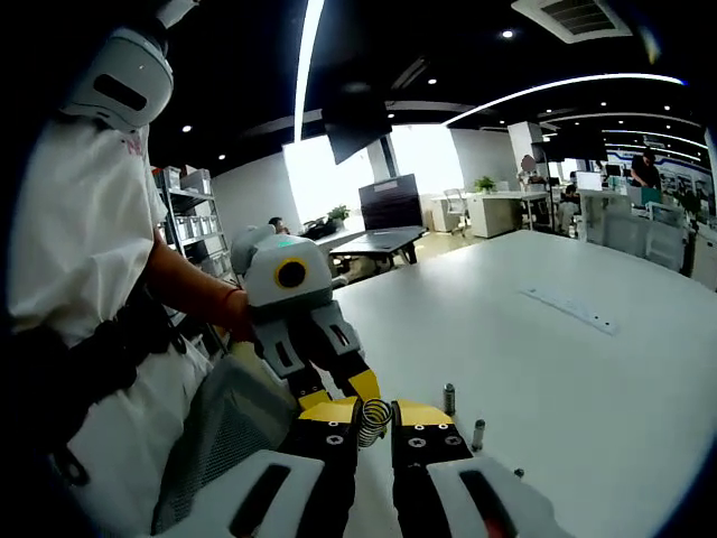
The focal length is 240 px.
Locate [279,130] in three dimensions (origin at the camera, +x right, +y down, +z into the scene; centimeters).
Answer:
(-161.7, -281.9, 339.9)

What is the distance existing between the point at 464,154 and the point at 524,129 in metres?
1.779

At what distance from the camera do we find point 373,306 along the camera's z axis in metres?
0.666

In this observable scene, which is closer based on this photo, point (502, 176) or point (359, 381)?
point (359, 381)

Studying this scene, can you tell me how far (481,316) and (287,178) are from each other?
422.6 centimetres

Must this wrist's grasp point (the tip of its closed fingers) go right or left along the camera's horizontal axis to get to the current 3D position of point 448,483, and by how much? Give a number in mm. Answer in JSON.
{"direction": "right", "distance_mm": 18}

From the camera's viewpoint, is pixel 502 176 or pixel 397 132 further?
pixel 502 176

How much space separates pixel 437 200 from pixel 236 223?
383.4 cm

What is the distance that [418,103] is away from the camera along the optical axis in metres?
3.424

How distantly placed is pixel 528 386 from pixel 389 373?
24.0cm

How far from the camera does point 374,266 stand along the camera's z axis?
297.8cm

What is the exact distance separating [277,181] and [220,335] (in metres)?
3.077

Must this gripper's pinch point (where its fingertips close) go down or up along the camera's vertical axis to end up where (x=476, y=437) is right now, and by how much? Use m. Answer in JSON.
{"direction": "down", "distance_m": 0.114}

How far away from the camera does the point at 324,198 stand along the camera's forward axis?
406.7 cm

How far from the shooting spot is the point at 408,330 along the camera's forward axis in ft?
1.699

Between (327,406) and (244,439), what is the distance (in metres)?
0.259

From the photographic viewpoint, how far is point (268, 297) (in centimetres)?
18.2

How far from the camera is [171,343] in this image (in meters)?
0.199

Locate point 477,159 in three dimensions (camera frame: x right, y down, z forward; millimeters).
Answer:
(2498, -2920, 4498)

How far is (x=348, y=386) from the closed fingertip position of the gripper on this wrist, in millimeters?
44

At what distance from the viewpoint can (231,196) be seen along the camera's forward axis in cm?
361.6

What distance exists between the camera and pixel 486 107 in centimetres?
351.6

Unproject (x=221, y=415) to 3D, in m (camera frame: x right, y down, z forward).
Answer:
(-0.197, 0.171, 0.238)

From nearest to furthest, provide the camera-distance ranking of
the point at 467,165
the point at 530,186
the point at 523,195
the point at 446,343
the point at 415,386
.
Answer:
1. the point at 415,386
2. the point at 446,343
3. the point at 523,195
4. the point at 530,186
5. the point at 467,165

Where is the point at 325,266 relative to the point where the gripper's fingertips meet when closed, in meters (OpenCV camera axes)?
(-0.041, -0.079, 0.074)

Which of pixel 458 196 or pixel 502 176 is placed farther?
pixel 502 176

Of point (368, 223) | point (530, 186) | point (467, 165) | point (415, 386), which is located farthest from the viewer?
point (467, 165)
